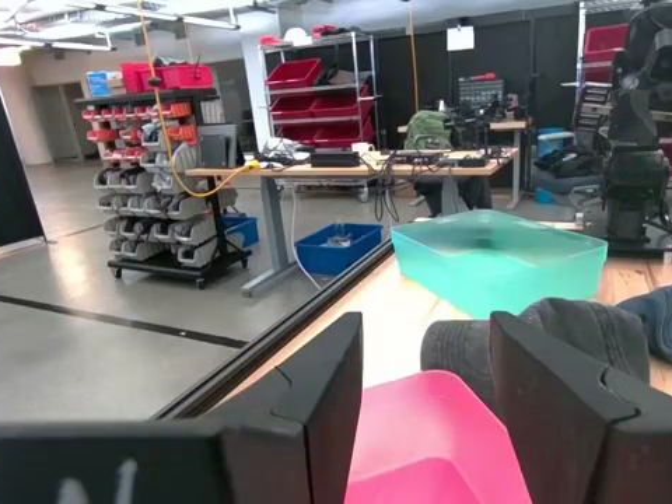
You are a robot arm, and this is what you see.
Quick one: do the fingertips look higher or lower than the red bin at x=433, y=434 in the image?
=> Higher.
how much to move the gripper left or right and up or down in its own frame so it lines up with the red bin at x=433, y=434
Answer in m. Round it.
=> Right 0.02 m / down 0.18 m.
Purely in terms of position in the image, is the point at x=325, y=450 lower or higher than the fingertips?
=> Lower.
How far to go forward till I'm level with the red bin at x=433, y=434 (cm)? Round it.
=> 17 cm.
